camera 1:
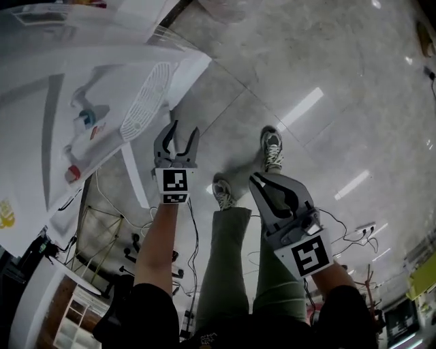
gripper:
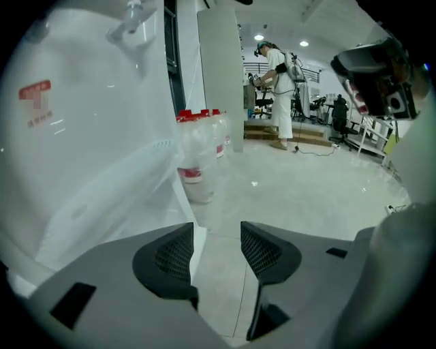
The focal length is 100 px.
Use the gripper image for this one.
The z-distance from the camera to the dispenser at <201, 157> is 479 mm.
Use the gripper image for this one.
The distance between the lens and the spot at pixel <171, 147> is 195 mm.
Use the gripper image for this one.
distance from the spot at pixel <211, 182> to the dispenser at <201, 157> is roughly 166 mm
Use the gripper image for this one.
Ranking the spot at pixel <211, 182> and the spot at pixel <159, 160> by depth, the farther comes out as the spot at pixel <211, 182>.
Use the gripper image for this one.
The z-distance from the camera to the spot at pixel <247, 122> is 2024 mm.
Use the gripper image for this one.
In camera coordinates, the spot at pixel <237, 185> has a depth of 726 mm.
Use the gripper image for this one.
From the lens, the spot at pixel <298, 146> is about 1366 mm away.
